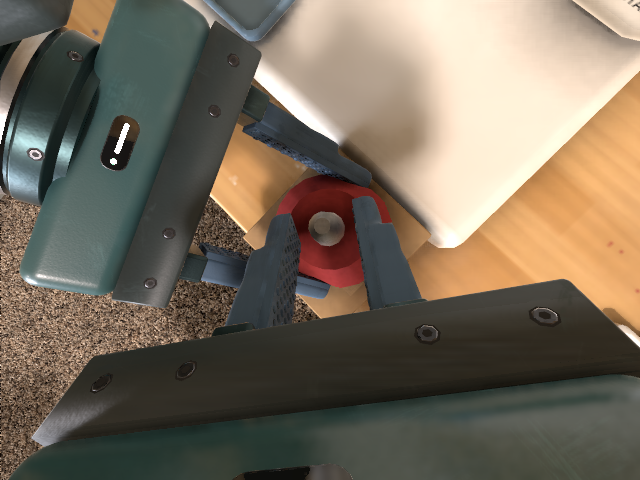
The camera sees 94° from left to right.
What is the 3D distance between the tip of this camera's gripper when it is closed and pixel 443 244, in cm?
9.6

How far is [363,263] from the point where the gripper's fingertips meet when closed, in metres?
0.06

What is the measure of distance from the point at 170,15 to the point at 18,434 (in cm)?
176.0

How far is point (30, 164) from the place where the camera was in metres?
0.09

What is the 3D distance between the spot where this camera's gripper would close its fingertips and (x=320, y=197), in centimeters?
2.0

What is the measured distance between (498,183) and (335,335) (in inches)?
7.05

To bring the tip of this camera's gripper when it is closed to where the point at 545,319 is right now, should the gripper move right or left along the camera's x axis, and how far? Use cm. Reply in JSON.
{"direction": "right", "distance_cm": 3.7}

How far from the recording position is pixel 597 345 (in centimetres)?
4.8

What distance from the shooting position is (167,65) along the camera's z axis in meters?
0.10

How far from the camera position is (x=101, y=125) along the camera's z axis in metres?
0.10

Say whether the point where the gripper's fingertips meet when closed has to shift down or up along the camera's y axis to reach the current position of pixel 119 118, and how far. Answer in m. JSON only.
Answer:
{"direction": "up", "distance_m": 0.032}

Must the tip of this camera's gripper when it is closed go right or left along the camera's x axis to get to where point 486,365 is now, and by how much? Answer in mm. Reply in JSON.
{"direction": "right", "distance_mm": 25}

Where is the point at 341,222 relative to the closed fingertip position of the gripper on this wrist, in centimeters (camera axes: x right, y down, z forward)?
(0.9, 0.0, 0.7)

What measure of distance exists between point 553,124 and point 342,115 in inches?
5.22

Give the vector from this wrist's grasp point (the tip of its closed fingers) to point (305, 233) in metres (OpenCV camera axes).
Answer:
(-0.011, 0.005, 0.015)

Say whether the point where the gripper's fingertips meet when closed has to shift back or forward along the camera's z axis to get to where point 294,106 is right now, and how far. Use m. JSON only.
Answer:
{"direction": "forward", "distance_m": 0.067}

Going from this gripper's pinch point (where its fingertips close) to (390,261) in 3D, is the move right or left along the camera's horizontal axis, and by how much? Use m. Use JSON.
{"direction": "right", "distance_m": 0.020}

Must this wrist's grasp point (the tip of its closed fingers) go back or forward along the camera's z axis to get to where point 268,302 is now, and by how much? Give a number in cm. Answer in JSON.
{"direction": "back", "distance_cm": 5.6}

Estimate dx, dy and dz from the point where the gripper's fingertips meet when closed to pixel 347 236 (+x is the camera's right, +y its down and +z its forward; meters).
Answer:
(0.012, 0.007, 0.011)

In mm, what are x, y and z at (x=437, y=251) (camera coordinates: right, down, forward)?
(93, 9, 238)
